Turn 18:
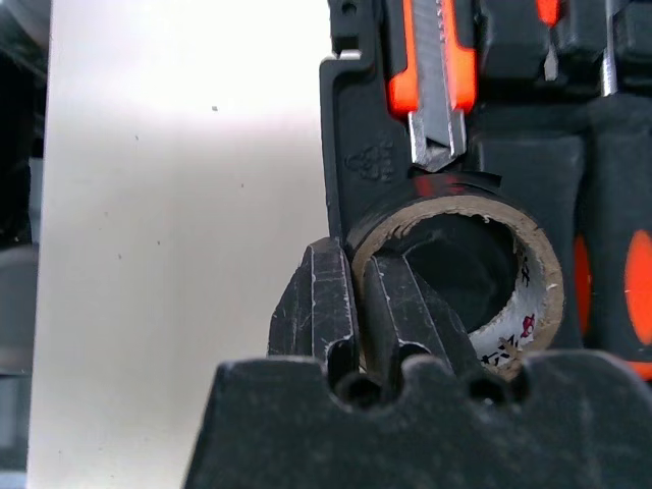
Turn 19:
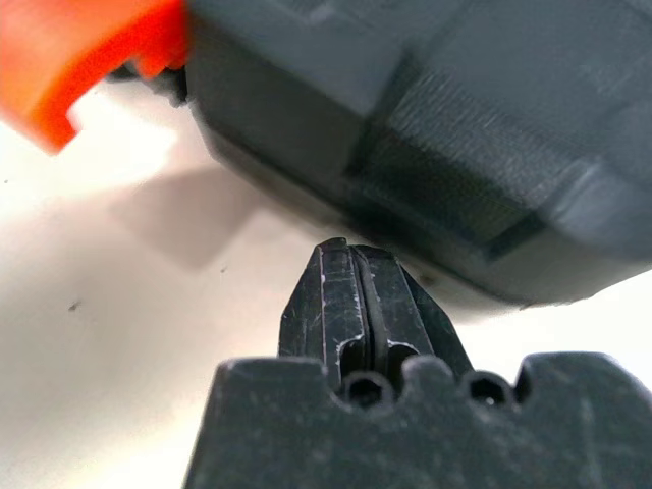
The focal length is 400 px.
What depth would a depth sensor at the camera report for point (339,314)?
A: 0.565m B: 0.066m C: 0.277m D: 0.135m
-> B
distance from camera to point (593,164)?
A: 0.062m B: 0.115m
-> A
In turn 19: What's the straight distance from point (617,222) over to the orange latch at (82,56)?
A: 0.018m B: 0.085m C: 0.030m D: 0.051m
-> B
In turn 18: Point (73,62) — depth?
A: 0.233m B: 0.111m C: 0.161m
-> C
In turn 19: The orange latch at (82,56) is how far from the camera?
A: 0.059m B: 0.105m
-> A
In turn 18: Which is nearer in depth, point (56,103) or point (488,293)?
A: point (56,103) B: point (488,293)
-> B
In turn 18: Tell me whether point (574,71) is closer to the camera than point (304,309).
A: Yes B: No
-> B
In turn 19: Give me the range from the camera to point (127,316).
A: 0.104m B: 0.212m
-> A
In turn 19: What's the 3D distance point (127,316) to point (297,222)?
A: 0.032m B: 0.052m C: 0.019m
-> B
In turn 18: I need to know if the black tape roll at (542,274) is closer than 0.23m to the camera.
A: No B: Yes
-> B
